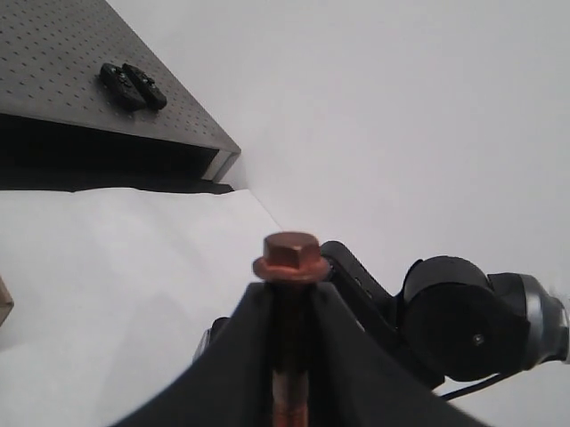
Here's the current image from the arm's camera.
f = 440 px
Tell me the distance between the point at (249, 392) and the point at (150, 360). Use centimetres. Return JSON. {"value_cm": 38.5}
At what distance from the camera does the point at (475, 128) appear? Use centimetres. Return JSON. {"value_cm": 65.0}
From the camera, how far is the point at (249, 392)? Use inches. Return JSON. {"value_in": 2.7}
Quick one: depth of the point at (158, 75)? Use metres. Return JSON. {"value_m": 0.880}
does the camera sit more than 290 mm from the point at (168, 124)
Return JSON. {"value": true}
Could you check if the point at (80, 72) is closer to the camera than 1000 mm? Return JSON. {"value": true}
